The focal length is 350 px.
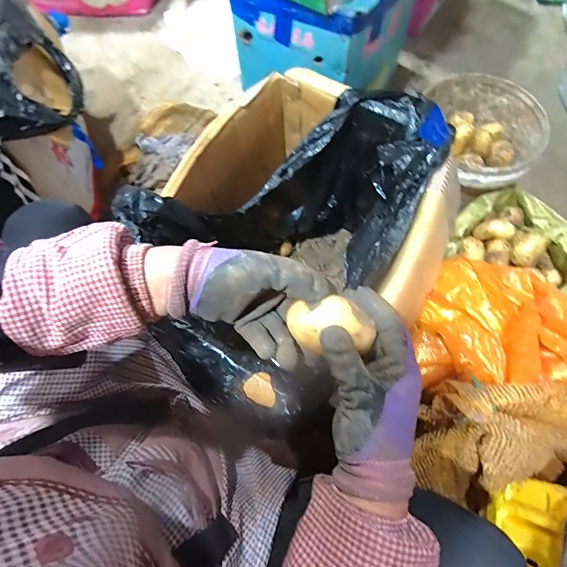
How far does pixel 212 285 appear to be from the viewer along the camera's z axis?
26.8 centimetres

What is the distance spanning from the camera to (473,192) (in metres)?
0.68

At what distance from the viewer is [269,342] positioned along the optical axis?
302 millimetres

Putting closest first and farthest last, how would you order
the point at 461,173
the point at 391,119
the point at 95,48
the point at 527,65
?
the point at 391,119, the point at 461,173, the point at 527,65, the point at 95,48

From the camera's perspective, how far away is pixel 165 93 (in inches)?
44.04

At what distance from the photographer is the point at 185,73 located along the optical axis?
1.15m

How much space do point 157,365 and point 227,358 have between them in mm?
167

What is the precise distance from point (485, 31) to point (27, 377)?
4.762 feet

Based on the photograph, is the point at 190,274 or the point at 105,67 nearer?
the point at 190,274

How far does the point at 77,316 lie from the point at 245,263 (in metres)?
0.13

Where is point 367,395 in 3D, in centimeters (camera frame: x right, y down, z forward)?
(6.2, 8.3, 25.7)

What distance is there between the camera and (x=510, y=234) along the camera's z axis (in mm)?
707

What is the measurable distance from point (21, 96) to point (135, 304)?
0.63m

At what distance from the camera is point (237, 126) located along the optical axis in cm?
59.9

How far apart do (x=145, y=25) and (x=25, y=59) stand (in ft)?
2.31

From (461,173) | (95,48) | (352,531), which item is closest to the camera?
(352,531)

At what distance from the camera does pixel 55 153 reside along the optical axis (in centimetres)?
74.6

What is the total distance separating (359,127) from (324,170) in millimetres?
102

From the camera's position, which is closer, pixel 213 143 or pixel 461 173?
pixel 213 143

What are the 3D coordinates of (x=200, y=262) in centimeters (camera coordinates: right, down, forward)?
(-6.5, -1.7, 27.0)

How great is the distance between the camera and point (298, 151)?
1.997ft

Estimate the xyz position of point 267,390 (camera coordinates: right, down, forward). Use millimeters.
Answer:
(-19, 127, 413)
